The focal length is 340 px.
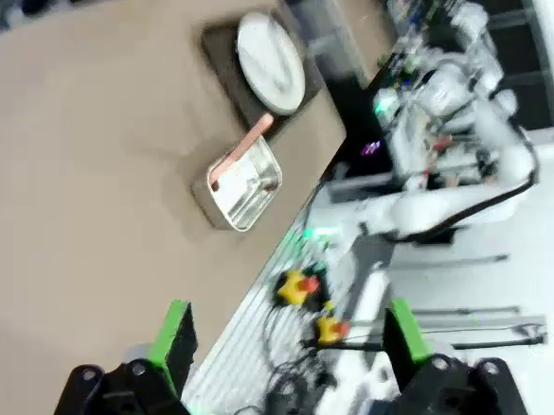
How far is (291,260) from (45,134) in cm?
77.0

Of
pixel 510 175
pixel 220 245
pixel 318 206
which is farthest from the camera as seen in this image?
pixel 318 206

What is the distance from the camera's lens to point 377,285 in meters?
1.411

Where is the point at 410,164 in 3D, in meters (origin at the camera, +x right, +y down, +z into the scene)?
(0.912, -0.300, 2.223)

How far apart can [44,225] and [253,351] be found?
0.624m

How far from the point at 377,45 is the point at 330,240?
5.592 feet

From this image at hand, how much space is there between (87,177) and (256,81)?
0.444 meters

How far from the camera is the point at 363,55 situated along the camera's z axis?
6.120 ft

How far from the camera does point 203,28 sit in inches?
25.39

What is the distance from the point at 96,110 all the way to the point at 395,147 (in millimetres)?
1872

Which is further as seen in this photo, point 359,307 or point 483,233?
point 483,233

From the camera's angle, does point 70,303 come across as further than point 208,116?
No

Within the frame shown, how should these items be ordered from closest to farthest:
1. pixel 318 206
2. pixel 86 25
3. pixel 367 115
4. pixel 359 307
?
pixel 86 25
pixel 318 206
pixel 359 307
pixel 367 115

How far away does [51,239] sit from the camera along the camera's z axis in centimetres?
37.4

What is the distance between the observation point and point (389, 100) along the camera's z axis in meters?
1.923

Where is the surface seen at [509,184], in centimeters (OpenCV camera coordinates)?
(61.0, -6.1, 75.8)

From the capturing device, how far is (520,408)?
0.067 m

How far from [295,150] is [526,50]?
450.4 cm

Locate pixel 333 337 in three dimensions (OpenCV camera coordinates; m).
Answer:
(0.178, 0.410, 1.025)

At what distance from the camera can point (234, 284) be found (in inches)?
24.62

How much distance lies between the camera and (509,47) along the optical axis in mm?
3443

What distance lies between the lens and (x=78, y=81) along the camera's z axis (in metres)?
0.422

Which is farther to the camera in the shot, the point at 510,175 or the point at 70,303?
the point at 510,175
